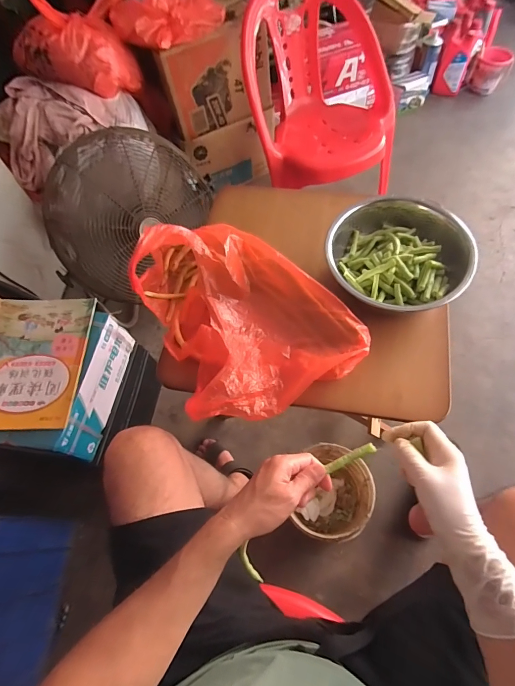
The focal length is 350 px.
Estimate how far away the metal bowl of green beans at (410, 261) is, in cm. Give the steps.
Edge pixels: (325, 254), (478, 254)
Real span ≈ 25.7 cm
Span in pixels = 478 - 325 = 153 px
Depth = focal length · real span / span in pixels = 350 · 25.7 / 153 = 58.8 cm
